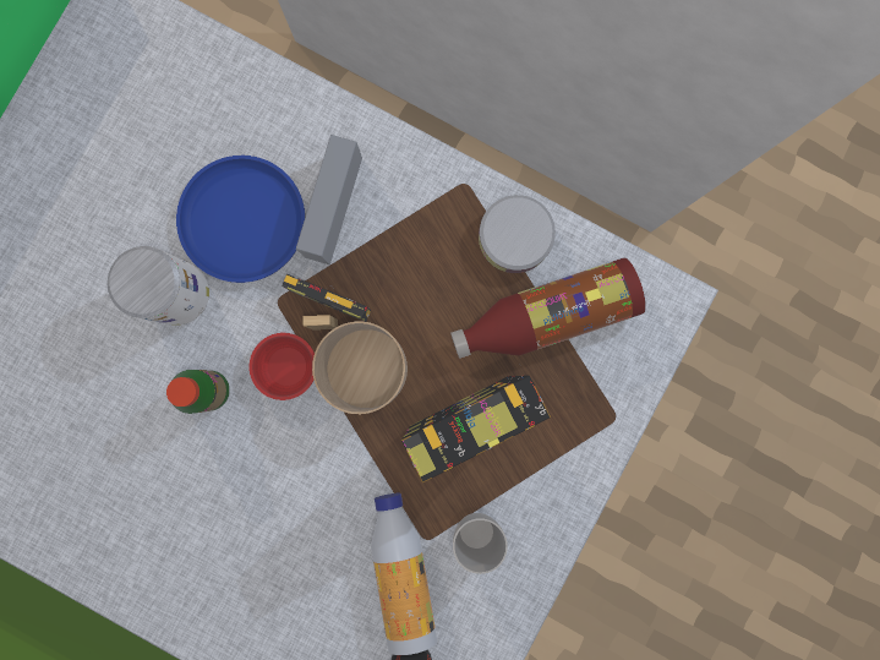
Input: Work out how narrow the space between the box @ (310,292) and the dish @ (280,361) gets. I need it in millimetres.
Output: 44
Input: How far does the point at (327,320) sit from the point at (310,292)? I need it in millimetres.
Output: 44
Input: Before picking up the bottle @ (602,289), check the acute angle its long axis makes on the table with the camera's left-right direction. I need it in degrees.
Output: 19
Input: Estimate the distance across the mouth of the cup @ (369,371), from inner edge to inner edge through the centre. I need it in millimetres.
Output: 92
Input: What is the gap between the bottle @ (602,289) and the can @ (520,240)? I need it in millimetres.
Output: 23
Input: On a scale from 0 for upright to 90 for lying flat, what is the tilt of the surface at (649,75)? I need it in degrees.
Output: 0
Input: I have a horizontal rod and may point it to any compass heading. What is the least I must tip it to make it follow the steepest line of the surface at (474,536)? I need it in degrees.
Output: 0
